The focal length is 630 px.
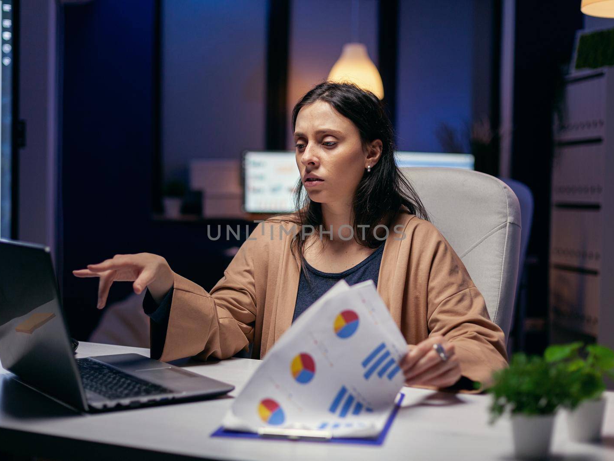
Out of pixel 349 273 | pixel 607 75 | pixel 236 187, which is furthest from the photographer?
pixel 236 187

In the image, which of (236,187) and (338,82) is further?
(236,187)

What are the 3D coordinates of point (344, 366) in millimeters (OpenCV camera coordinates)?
(49, 176, 816)

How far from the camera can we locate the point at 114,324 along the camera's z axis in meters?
2.72

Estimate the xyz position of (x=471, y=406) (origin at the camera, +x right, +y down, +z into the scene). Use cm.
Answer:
(24, 26, 93)

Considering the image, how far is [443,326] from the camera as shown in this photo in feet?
4.23

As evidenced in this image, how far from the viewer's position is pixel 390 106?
16.3ft

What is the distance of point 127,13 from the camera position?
4.01 metres

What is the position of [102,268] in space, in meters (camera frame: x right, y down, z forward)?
(-0.33, 0.06, 1.00)

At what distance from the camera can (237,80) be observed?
481 cm

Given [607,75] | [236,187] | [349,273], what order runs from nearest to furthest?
[349,273], [607,75], [236,187]

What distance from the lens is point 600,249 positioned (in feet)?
12.1

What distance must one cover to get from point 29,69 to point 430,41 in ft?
12.6

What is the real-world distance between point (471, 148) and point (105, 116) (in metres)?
2.44

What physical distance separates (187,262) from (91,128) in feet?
3.51

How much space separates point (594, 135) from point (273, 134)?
2.26 m

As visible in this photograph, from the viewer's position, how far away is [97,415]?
85 centimetres

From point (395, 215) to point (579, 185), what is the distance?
111 inches

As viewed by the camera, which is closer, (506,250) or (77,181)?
(506,250)

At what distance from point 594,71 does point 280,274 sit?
3035mm

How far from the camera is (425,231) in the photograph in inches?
57.2

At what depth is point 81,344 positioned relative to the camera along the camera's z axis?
4.33ft

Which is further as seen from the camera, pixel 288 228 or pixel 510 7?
pixel 510 7
